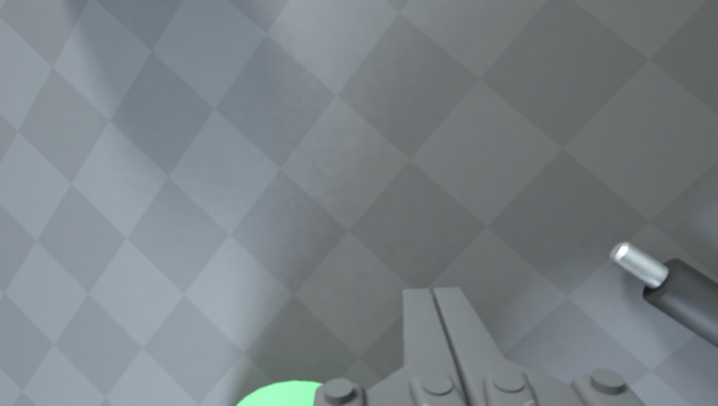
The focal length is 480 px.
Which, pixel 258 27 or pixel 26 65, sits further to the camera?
pixel 26 65

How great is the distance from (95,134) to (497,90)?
4.53 inches

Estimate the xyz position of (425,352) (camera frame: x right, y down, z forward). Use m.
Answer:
(0.012, 0.027, 0.087)

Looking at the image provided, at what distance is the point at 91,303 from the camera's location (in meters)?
0.151

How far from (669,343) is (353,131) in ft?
0.291

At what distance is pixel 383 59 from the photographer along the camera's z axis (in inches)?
4.58

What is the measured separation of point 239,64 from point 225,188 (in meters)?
0.034

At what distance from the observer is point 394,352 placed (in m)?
0.126

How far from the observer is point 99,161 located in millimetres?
143

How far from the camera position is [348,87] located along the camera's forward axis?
0.392 ft

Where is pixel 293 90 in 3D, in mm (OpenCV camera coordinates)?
(-17, -29, 123)

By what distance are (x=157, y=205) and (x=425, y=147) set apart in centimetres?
8.0

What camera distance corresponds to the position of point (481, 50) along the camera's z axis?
0.361ft

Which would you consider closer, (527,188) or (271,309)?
(527,188)

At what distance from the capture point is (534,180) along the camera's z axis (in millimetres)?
111

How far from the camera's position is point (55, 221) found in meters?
0.150

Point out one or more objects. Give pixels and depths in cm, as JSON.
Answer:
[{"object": "plug", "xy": [674, 289], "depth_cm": 9.6}]
